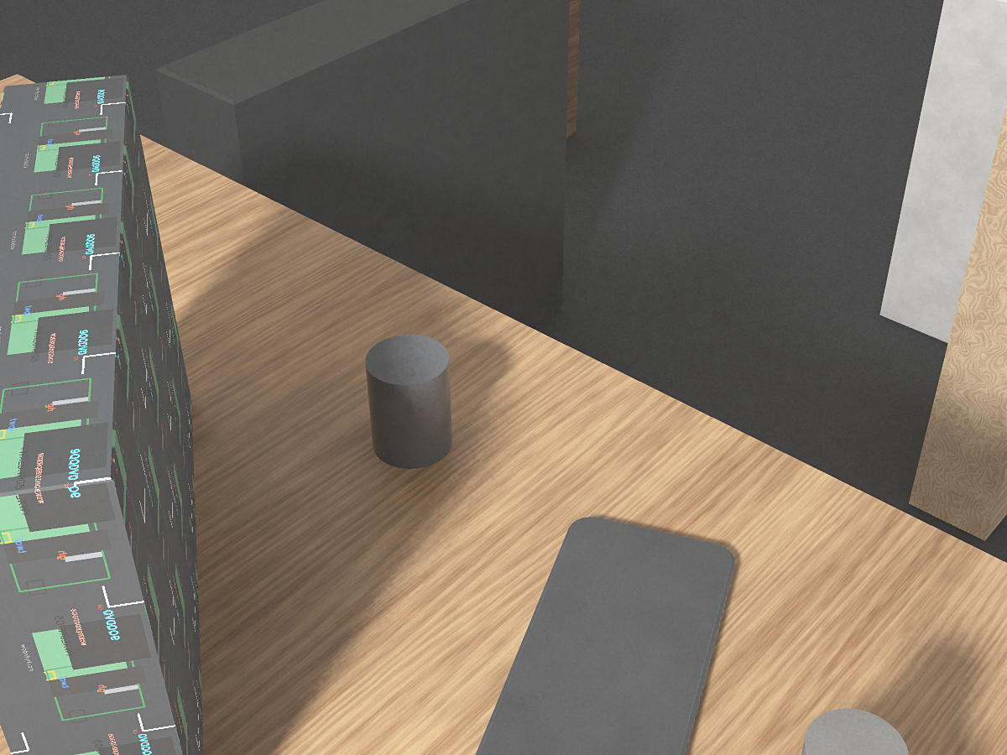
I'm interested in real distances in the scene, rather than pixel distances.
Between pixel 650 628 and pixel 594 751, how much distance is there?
0.068 metres

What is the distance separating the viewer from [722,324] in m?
2.346

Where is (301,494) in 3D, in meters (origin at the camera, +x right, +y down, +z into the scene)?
(-0.097, 0.056, 0.642)

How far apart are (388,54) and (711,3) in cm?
192.2

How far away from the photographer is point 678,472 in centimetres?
65.2

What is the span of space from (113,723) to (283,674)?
12.4 cm

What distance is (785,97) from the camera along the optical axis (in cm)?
304.7

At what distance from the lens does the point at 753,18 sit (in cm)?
340.7

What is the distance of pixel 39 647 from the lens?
16.12 inches

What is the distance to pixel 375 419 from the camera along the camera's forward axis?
0.647 meters

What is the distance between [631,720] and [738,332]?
1848 millimetres

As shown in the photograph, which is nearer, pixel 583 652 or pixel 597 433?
pixel 583 652

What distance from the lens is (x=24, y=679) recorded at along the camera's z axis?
1.367ft

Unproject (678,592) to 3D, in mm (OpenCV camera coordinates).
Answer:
(76, 94, 579)

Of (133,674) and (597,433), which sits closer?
(133,674)

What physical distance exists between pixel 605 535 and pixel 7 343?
0.285m

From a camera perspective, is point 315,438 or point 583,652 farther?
point 315,438

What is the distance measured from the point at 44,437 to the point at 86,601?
5.2 centimetres

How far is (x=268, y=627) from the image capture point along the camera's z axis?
0.575 m

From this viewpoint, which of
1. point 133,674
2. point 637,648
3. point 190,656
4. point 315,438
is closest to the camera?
point 133,674

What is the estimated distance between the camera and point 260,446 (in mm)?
670

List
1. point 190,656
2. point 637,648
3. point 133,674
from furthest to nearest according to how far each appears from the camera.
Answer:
point 637,648 > point 190,656 > point 133,674

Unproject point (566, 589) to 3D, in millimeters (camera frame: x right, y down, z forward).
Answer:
(28, 93, 581)
